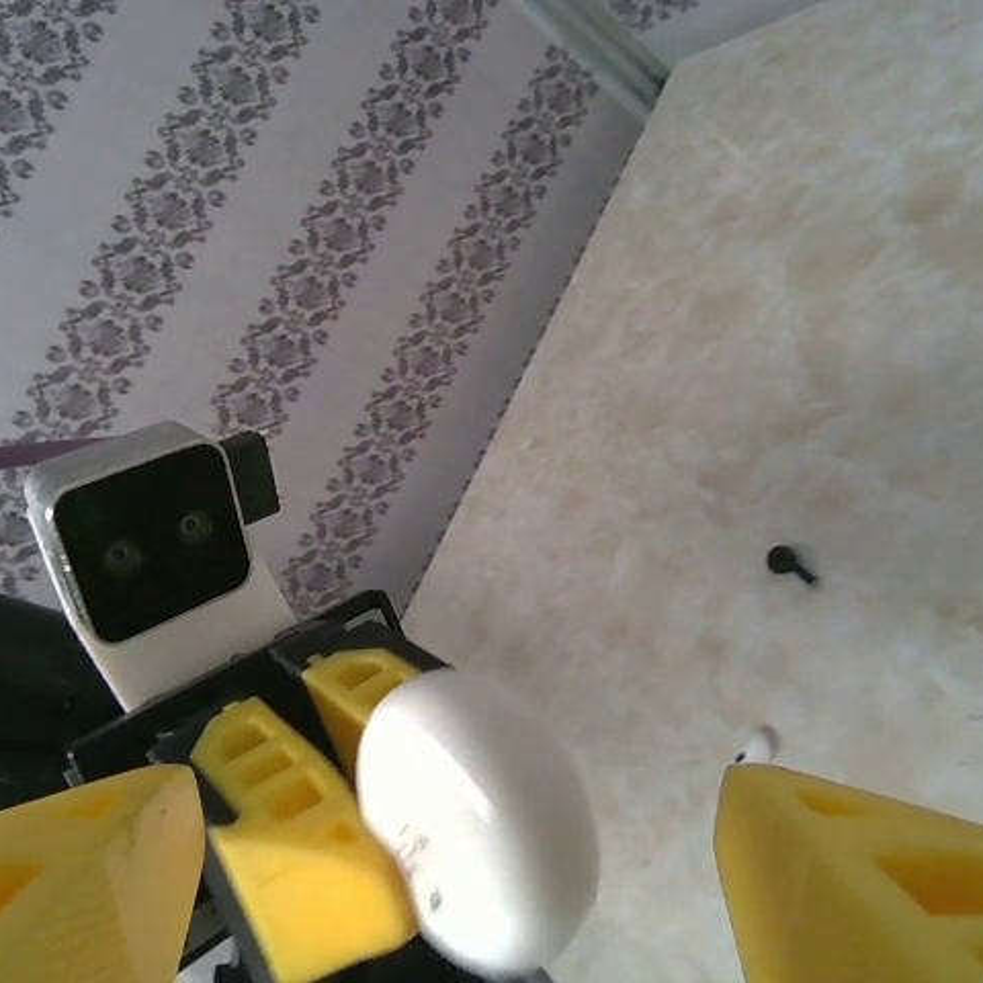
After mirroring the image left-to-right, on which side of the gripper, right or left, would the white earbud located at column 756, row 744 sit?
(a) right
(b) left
(b) left

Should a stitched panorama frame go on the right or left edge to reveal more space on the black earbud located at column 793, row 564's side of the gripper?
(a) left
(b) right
(b) right

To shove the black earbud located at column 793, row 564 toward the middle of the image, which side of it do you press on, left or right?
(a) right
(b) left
(a) right

